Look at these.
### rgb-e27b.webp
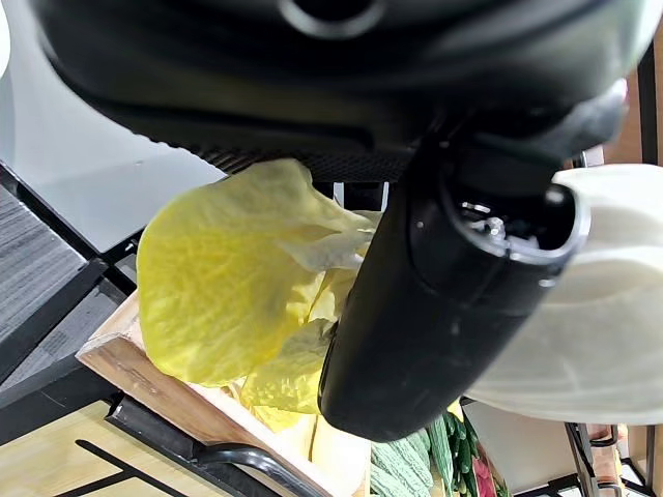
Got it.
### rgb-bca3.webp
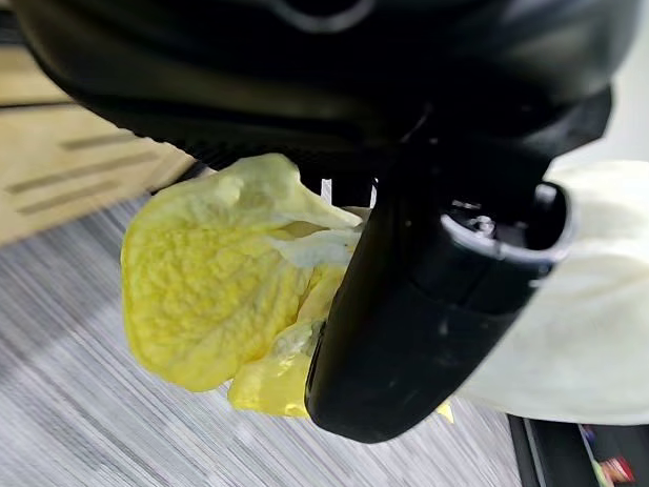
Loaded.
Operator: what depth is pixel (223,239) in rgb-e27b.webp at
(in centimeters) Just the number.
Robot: 9.0
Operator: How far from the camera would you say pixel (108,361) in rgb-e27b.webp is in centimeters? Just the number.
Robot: 23.5
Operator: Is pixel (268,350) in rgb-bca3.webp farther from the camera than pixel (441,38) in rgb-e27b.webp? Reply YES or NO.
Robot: YES.
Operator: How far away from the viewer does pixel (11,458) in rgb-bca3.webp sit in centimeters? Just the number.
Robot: 50.4
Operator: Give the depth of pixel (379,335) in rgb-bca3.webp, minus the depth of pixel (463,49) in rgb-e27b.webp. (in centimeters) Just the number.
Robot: 2.3
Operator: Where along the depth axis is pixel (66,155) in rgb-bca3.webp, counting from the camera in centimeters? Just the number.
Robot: 46.6
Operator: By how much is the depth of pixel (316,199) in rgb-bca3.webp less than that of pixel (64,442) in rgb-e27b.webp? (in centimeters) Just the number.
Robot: 21.8
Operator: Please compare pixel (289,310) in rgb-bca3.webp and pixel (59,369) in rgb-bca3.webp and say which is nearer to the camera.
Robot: pixel (289,310) in rgb-bca3.webp
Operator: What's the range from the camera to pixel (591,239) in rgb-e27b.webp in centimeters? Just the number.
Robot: 7.3
